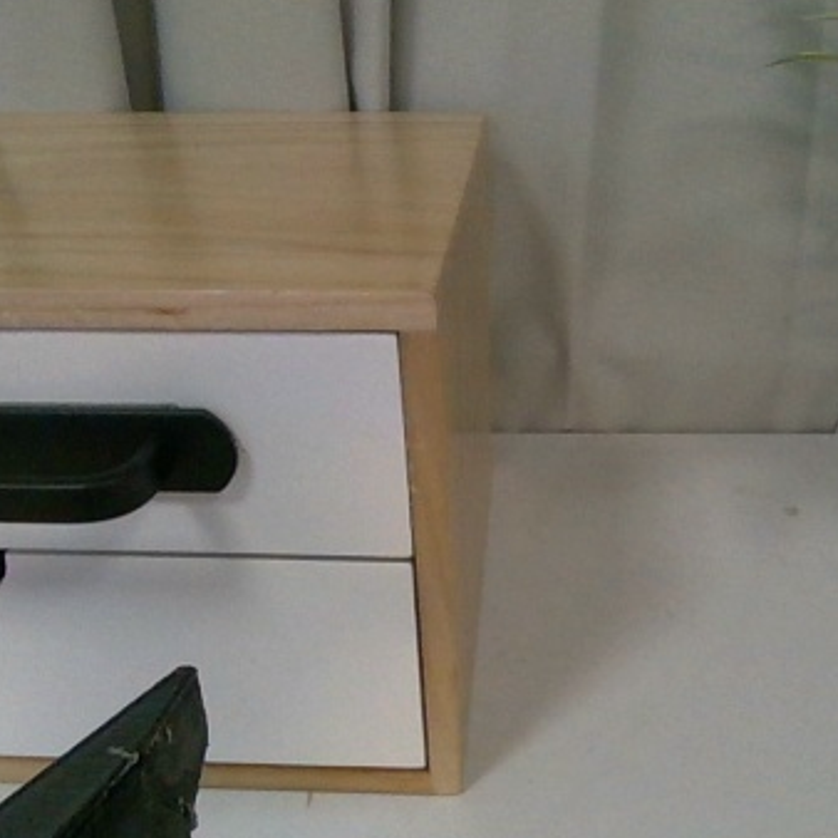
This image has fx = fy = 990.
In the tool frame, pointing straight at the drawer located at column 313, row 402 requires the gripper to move down.
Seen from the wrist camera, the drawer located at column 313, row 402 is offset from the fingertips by 68 mm to the left.
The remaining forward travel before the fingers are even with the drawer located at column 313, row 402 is 192 mm.
